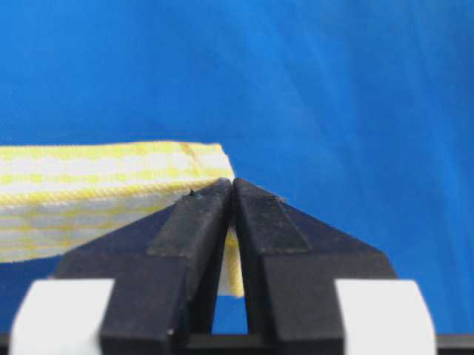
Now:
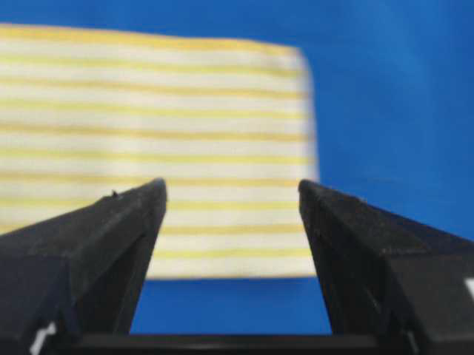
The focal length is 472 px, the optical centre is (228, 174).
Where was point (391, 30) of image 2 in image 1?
[274, 113]
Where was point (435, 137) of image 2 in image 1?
[335, 225]
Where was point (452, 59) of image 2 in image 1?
[344, 136]
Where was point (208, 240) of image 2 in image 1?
out of view
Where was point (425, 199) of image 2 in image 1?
hidden
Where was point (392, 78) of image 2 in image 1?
[280, 164]
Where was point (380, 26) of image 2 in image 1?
[261, 110]
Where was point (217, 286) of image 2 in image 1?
out of view
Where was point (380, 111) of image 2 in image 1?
hidden
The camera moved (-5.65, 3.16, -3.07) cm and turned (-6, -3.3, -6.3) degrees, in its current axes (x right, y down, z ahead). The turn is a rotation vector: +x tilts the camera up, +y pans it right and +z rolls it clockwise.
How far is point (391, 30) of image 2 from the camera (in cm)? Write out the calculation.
Match in image 1: (274, 113)
Lens distortion: small
With the camera's turn undone = (274, 113) rotated by (6, 3.3, 6.3) degrees = (312, 68)
Parallax in x = 312 - 391 = -79 px
Pixels from centre = 312 - 228 = 84 px
Depth = (focal length * move right - pixels from centre * move ahead) / parallax = (472 * (-5.65) - 84 * (-3.07)) / (-79) = (-2666.8 - (-257.88)) / (-79) = -2408.92 / (-79) = 30.5 cm
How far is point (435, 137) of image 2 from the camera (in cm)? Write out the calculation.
Match in image 1: (335, 225)
Lens distortion: small
With the camera's turn undone = (335, 225) rotated by (6, 3.3, 6.3) degrees = (359, 189)
Parallax in x = 359 - 435 = -76 px
Pixels from centre = 359 - 228 = 131 px
Depth = (focal length * move right - pixels from centre * move ahead) / parallax = (472 * (-5.65) - 131 * (-3.07)) / (-76) = (-2666.8 - (-402.17)) / (-76) = -2264.63 / (-76) = 29.8 cm
